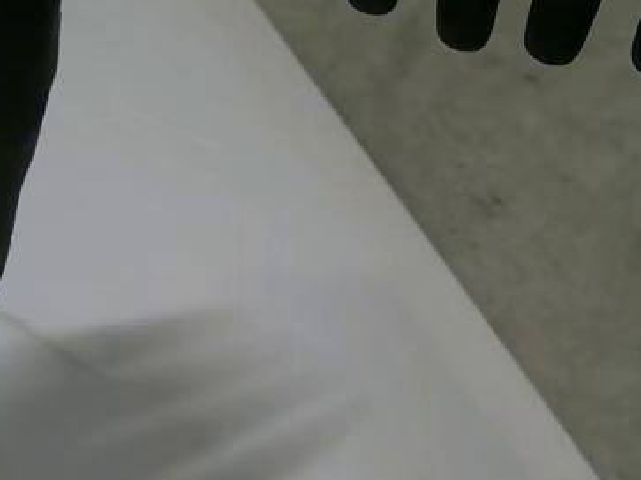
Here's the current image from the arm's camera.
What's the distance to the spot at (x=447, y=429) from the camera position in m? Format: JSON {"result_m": 0.439}
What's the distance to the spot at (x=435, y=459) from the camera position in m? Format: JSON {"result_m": 0.399}
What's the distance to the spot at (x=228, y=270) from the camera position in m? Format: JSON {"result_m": 0.364}
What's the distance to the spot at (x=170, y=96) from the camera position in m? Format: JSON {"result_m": 0.446}
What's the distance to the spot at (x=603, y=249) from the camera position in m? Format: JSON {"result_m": 0.633}
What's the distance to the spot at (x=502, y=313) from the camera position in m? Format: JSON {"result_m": 0.676}
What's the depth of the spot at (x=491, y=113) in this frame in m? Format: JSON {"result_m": 0.677}
